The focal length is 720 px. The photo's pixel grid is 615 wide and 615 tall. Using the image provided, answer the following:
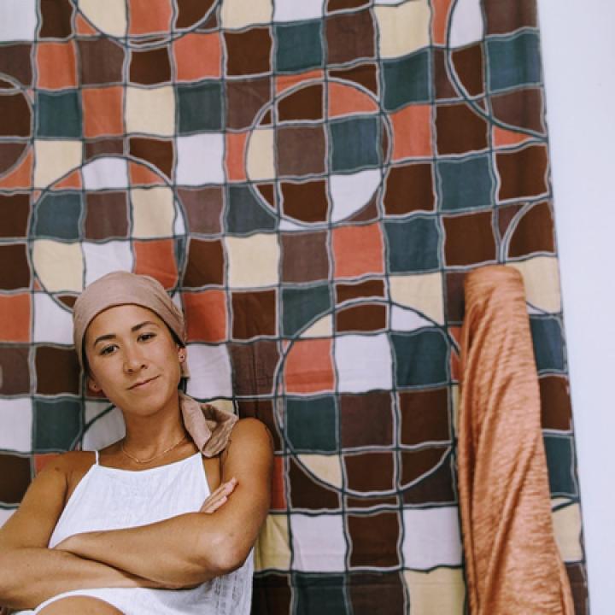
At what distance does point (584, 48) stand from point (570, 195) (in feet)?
1.18

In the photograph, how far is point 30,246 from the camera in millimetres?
1875

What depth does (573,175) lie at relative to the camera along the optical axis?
167cm

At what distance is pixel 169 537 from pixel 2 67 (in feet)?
4.47

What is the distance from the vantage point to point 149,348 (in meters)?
1.57

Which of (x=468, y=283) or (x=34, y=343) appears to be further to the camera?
(x=34, y=343)

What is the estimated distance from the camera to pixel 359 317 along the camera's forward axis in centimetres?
173

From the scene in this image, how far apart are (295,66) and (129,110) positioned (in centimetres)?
45

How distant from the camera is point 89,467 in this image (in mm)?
1634

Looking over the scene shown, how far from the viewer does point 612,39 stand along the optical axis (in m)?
1.69

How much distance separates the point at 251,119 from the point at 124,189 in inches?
14.9

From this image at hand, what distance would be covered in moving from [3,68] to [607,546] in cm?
192

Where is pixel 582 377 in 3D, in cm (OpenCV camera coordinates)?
(62, 16, 161)

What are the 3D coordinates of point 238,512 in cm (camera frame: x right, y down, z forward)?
(-13, 39, 136)

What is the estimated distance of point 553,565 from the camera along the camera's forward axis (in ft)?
4.51

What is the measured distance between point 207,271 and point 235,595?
2.52 ft

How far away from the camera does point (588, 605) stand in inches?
60.3

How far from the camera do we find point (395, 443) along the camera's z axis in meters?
1.68

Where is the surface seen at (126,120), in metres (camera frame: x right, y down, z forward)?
(-0.47, -0.49, 1.88)
